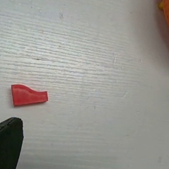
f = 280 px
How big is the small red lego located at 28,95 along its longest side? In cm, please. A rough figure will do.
~3 cm

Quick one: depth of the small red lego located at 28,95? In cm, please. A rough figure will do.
~26 cm

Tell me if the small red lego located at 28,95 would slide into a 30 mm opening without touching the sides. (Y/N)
Y

